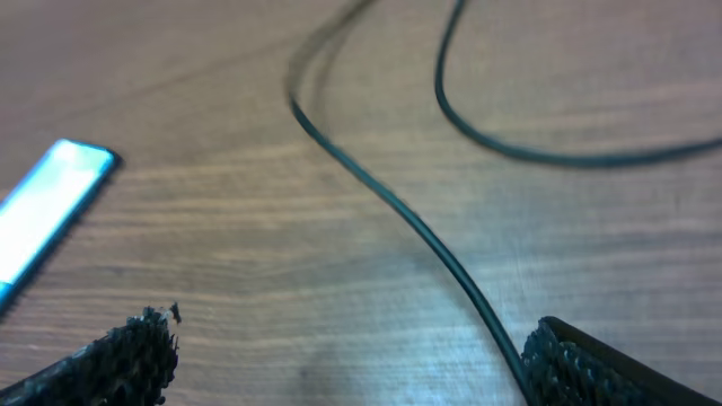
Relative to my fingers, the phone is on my left.
